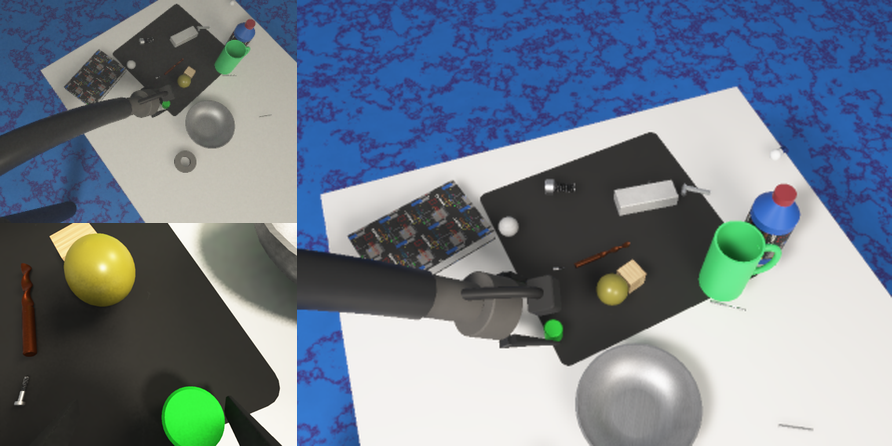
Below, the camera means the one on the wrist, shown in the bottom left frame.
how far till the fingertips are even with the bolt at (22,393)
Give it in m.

0.025 metres from the fingertips.

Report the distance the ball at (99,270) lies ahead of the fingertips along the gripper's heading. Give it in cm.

Still 3.3 centimetres.

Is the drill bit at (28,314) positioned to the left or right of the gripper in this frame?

Easy: left.

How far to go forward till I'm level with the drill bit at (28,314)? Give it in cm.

6.2 centimetres ahead.

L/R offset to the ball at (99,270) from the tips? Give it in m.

Maybe 0.029 metres left.

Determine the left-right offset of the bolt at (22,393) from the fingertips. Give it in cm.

Should be 8.0 centimetres left.

